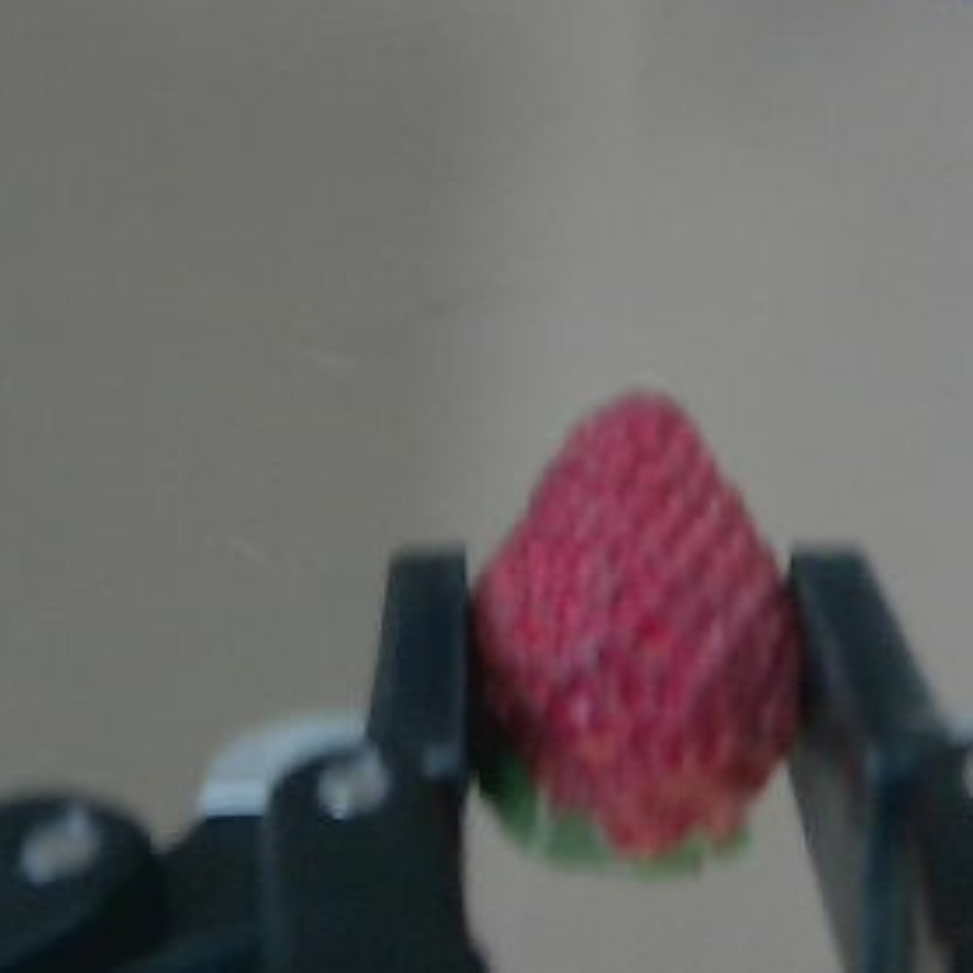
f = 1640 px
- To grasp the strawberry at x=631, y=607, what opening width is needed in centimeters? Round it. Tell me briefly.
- Something like 3 centimeters.
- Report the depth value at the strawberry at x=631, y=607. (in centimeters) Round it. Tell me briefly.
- It's 14 centimeters away.
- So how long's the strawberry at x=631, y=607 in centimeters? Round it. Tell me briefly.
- That's around 4 centimeters.
